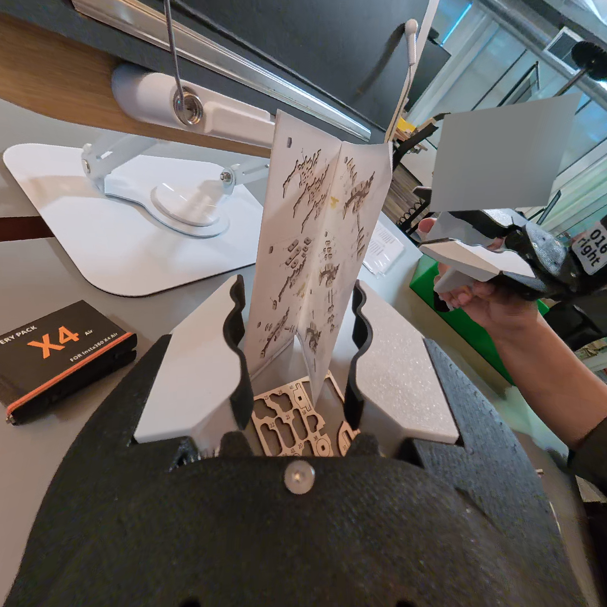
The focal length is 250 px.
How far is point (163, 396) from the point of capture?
2.75 inches

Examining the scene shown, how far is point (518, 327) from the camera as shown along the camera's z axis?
298 millimetres

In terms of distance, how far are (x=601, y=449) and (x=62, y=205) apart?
615 millimetres

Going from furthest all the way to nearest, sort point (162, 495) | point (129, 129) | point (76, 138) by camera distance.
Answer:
point (76, 138)
point (129, 129)
point (162, 495)

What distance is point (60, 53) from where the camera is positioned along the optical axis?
78 mm

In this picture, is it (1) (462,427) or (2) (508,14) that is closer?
(1) (462,427)

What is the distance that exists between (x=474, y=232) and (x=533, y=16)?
7084 mm

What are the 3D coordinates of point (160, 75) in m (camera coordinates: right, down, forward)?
(-0.049, -0.079, 0.088)

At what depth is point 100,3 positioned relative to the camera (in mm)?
72

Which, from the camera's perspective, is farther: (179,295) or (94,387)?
(179,295)

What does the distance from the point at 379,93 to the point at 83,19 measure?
20.5 centimetres

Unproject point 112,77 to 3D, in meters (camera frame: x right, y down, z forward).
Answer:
(-0.067, -0.079, 0.089)

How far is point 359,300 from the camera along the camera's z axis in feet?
0.402

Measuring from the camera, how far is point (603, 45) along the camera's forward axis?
133.03 inches

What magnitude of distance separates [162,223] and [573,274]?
14.80 inches

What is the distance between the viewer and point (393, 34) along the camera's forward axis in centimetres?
18.7

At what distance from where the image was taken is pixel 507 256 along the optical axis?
0.215 meters

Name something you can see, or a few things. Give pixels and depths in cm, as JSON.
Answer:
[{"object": "folded leaflet", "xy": [315, 256], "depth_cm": 16.2}, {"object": "black box", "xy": [56, 351], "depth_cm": 12.6}, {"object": "desk", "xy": [42, 282], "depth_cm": 16.1}]
